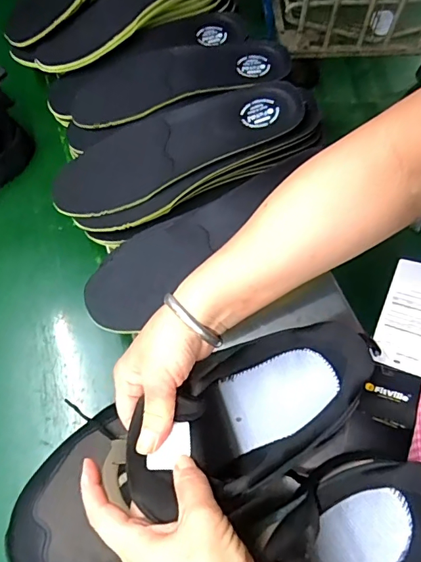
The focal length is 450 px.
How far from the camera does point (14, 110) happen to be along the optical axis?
2.219 feet

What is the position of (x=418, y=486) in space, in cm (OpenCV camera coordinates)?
(13.8, 13.5, 31.6)

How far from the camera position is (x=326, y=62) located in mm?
1663

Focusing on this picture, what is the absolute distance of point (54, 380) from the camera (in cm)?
49.3

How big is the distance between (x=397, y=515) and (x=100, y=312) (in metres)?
0.310

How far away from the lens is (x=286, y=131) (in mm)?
460

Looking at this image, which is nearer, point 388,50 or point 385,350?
point 385,350

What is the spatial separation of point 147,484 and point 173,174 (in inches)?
12.43

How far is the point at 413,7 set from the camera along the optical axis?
1469 mm

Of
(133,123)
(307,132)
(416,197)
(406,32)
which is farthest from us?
(406,32)

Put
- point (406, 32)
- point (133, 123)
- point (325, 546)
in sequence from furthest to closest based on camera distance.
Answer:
point (406, 32), point (133, 123), point (325, 546)

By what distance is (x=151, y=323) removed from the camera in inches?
12.85

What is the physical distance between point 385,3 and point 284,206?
5.110 feet

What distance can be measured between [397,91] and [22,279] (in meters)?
1.761

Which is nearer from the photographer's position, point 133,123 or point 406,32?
point 133,123

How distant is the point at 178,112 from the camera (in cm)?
50.6

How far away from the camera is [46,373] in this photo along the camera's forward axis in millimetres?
495

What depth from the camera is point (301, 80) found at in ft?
5.714

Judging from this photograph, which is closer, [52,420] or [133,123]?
[52,420]

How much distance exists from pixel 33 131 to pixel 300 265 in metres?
0.529

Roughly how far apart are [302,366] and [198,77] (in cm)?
39.8

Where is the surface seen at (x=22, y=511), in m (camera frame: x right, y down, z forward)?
(-0.151, 0.182, 0.366)

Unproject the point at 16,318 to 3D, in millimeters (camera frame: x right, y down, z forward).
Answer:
(-229, 43, 520)
